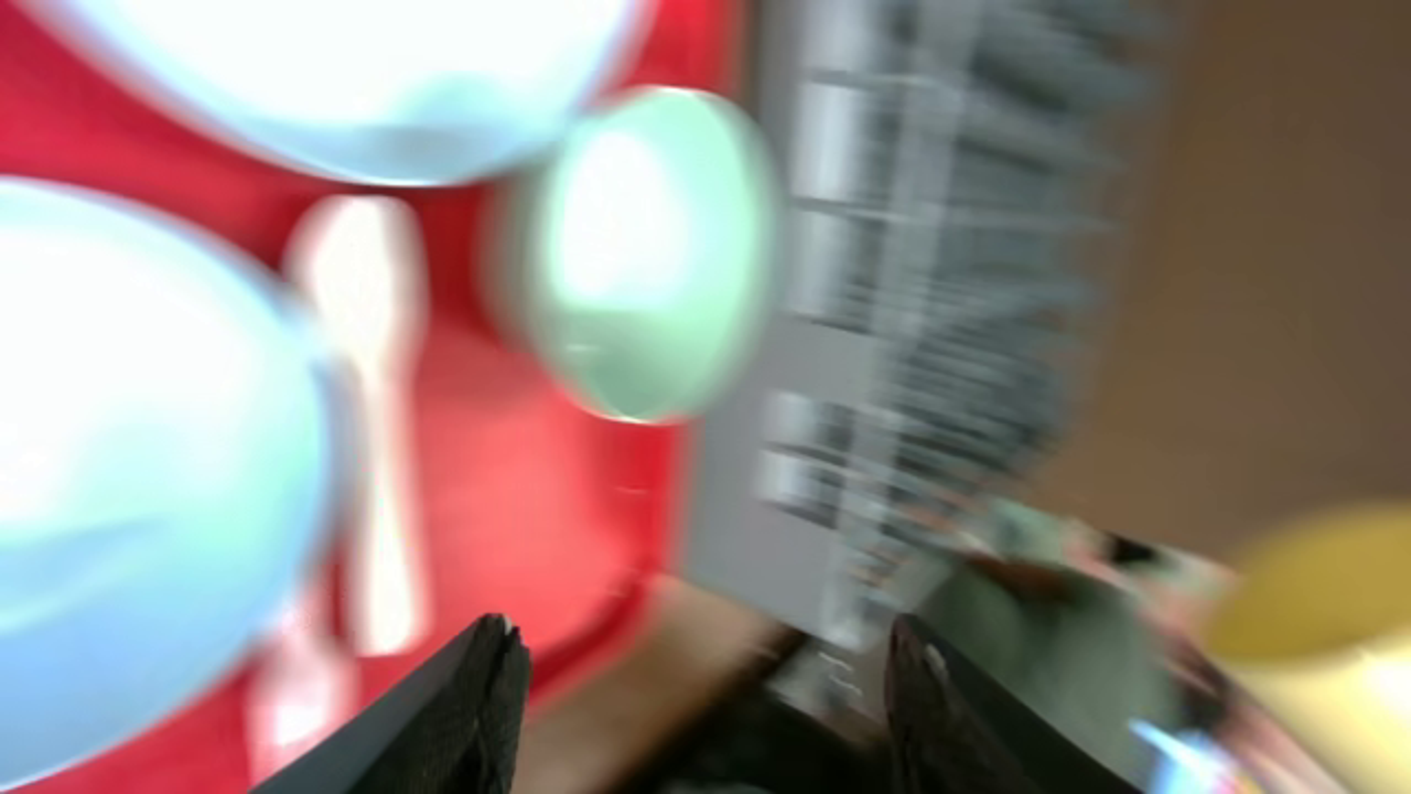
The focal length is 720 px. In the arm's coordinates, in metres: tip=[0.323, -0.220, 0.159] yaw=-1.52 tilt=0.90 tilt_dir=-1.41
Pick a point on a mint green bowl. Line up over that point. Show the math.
Mint green bowl: at (629, 274)
Where the gripper would land: (227, 381)
Gap right in the picture ≈ 0.157 m
Gap up in the picture ≈ 0.004 m
Picture right, in the arm's axes = (cos(yaw), sin(yaw)) = (cos(-1.52), sin(-1.52)) = (0.051, -0.999)
Picture up, in the arm's axes = (-sin(yaw), cos(yaw)) = (0.999, 0.051)
Move = gap right × picture right + gap up × picture up = 0.157 × (0.051, -0.999) + 0.004 × (0.999, 0.051) = (0.012, -0.157) m
New position = tip + move = (0.323, -0.220) + (0.012, -0.157) = (0.335, -0.377) m
Distance to move = √(0.012² + (-0.157)²) = 0.157 m
Already lined up (within 0.02 m)? 0.157 ≥ 0.02, so no
